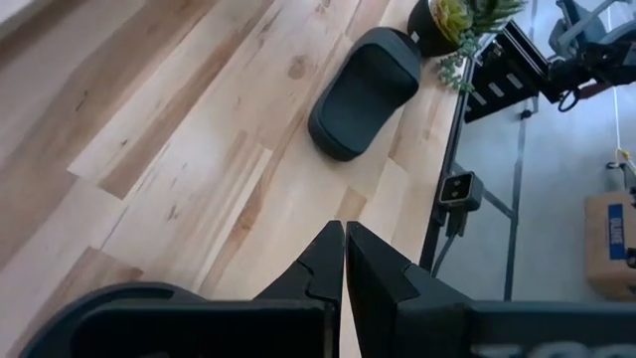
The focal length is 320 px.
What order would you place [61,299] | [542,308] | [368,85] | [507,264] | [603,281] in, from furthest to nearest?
[603,281], [507,264], [368,85], [61,299], [542,308]

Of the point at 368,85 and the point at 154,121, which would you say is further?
the point at 368,85

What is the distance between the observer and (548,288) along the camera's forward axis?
84.67 inches

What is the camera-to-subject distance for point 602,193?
3.034 meters

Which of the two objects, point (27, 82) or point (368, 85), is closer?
point (27, 82)

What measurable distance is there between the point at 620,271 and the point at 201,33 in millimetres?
3177

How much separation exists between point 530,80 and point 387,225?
56.5cm

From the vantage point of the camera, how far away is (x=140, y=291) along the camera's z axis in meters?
0.227

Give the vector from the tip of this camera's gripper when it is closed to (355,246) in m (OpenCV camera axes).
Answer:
(-0.001, -0.002, -0.025)

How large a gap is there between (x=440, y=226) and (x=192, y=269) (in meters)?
0.318

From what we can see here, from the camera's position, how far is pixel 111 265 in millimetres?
241

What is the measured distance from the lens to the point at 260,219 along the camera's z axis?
311 millimetres

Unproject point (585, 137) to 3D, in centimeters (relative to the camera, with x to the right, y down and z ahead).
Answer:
(262.3, -43.5, 314.3)

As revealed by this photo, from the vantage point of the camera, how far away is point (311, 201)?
34.5 centimetres

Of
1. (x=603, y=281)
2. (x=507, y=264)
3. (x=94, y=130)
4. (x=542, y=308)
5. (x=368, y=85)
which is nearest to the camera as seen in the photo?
(x=542, y=308)

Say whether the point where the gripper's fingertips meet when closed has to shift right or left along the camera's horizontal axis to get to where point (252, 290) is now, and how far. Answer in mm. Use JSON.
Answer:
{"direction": "left", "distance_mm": 71}

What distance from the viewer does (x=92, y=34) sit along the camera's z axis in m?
0.271

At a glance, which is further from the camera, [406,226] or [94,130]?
[406,226]

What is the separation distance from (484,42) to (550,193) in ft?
7.986

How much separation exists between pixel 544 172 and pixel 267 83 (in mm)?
2831

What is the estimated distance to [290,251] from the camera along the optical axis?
320mm

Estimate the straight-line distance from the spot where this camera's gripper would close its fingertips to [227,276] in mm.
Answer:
207

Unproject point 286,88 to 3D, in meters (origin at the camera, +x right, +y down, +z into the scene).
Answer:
(-0.038, -0.106, 0.362)

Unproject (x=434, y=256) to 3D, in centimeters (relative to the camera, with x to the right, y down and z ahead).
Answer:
(15.0, 9.7, 42.1)

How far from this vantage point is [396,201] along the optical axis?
0.410m

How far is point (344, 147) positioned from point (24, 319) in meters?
0.287

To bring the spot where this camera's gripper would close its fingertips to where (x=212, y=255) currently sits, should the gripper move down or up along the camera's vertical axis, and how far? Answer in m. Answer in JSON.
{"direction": "down", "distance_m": 0.045}
